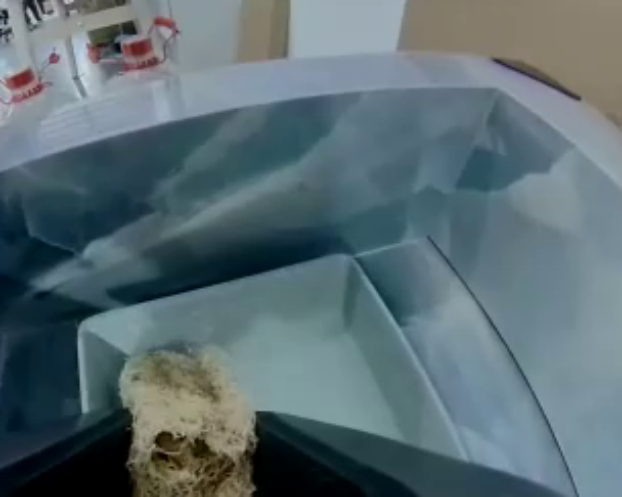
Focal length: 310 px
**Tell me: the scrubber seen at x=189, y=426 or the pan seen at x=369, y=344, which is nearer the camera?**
the scrubber

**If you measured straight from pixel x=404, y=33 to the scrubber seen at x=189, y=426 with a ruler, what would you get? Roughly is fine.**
492mm

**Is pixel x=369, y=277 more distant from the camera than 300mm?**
no

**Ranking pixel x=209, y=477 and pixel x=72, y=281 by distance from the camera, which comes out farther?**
pixel x=72, y=281

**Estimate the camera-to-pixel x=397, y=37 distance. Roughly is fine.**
407mm

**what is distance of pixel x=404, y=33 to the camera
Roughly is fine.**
392mm

